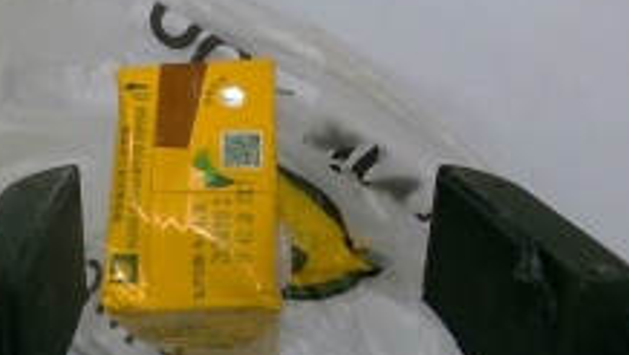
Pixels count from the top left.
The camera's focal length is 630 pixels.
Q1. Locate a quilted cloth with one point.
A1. I can't tell, because I don't see any quilted cloth.

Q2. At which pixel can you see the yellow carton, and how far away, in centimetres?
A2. <194, 215>, 14.1cm

